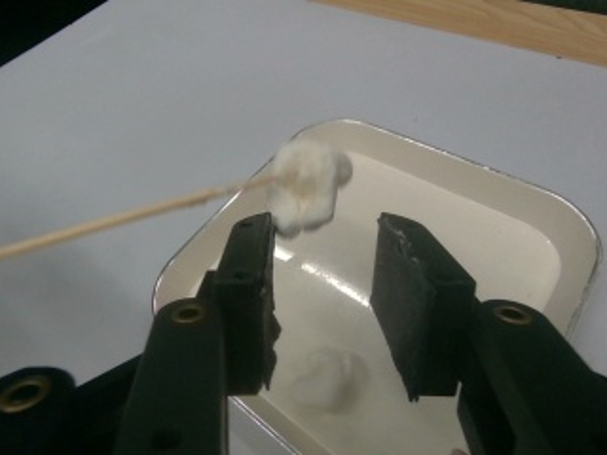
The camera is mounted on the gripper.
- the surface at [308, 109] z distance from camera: 10.6in.
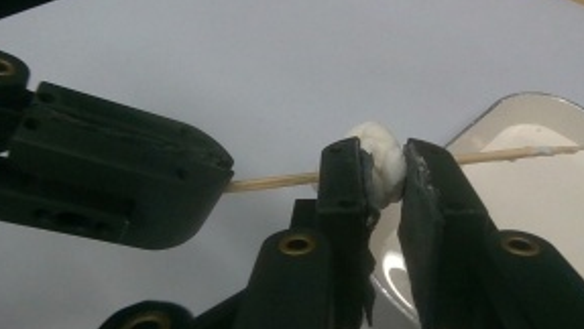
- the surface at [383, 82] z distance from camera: 10.7in.
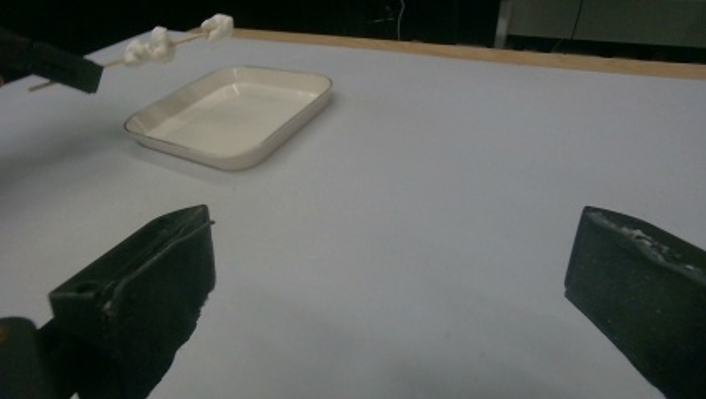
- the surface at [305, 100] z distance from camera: 13.9in.
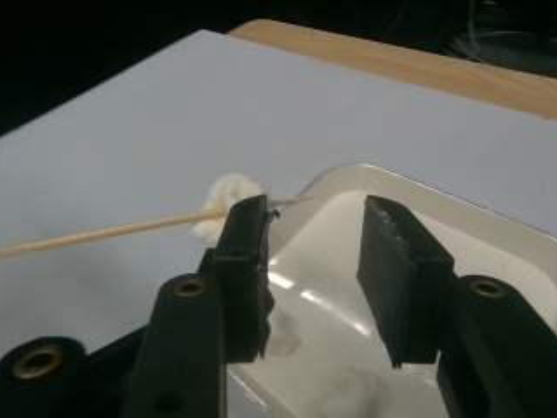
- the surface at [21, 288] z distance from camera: 9.4in.
